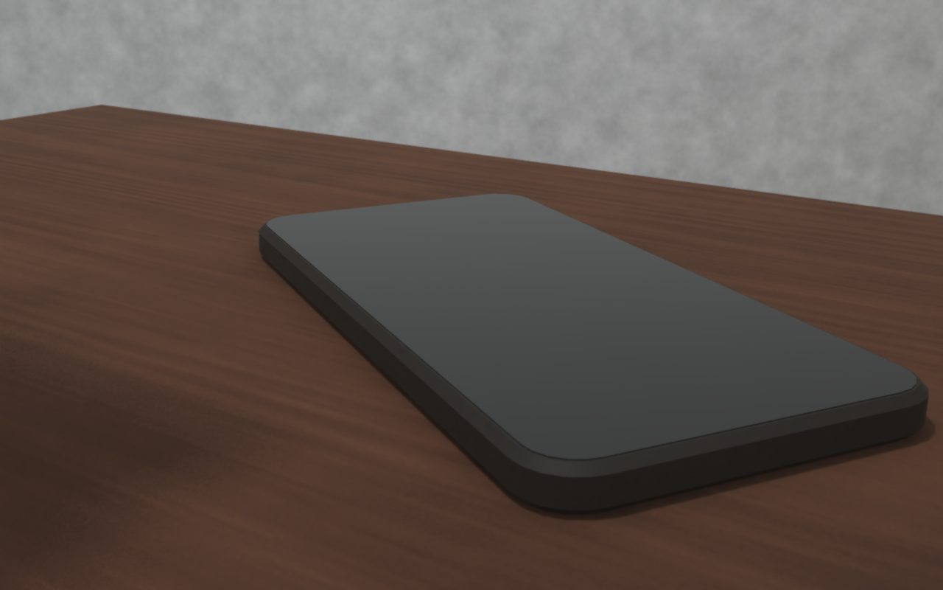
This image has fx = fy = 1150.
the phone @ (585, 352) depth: 194 millimetres
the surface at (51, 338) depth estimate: 225 millimetres
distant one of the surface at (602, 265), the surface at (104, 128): the surface at (104, 128)
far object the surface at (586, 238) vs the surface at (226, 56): the surface at (226, 56)
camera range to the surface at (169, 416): 189 millimetres
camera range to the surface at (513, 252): 253 millimetres
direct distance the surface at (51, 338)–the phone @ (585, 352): 106 millimetres
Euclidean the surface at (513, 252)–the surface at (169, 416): 92 millimetres
